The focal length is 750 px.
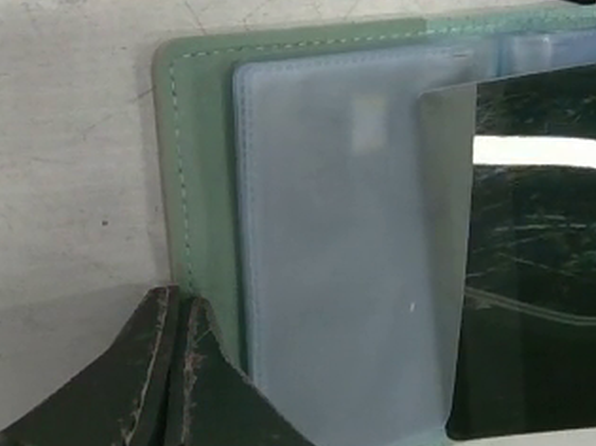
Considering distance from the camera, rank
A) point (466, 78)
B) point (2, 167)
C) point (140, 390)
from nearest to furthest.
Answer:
point (140, 390) → point (2, 167) → point (466, 78)

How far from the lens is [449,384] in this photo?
173 mm

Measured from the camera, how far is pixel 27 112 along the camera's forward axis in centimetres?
12.9

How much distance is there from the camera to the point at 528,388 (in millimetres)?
171

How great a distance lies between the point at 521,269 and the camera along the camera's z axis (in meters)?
0.16

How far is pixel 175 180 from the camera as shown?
0.471ft

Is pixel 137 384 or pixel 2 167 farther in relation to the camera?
pixel 2 167

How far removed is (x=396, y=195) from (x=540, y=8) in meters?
0.06

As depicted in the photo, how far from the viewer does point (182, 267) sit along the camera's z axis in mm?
148

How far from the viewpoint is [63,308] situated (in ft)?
0.46

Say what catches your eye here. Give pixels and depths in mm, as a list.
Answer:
- card holder (568, 237): 163 mm

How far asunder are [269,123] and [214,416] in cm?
7.3

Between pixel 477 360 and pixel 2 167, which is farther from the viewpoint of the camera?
pixel 477 360

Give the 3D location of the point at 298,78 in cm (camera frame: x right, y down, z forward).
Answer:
(0.0, -2.8, 14.6)

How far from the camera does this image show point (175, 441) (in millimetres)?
76

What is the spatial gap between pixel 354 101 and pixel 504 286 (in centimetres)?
5.2

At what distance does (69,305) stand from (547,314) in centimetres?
10.1

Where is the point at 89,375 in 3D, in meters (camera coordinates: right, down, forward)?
(-0.028, 0.020, 0.098)
